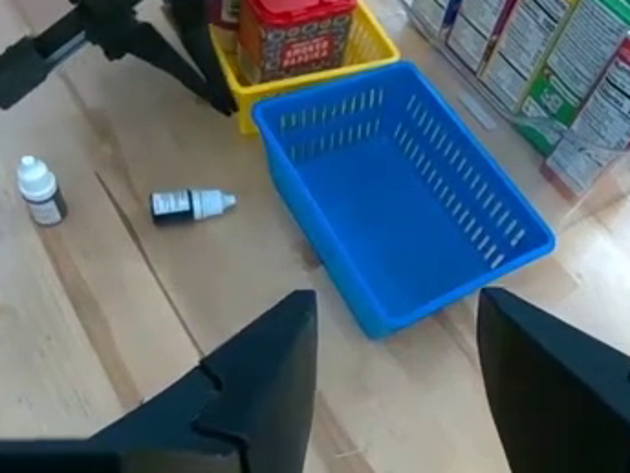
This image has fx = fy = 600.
**Range to point (240,173), in meters? Number only.**
0.384

**How far into the scene is point (0,202), counting from the camera, in meters? Number only.**
0.353

**Taking depth into account, what's the distance between point (240,173) and point (130,327), in meters? Number only.**
0.119

**Let me check the distance from point (321,26) to point (173,253). [meters] Number only.**
0.161

